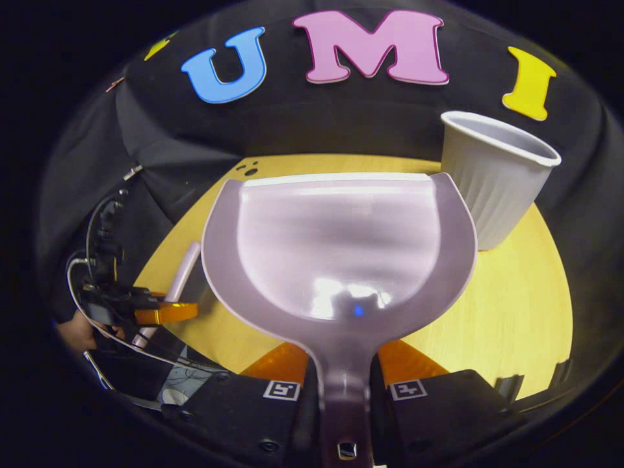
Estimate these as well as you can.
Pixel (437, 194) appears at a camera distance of 153 mm.
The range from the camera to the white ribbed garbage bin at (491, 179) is 176 mm.
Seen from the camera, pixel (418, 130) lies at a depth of 443 mm.
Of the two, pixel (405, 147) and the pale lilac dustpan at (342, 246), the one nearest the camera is the pale lilac dustpan at (342, 246).
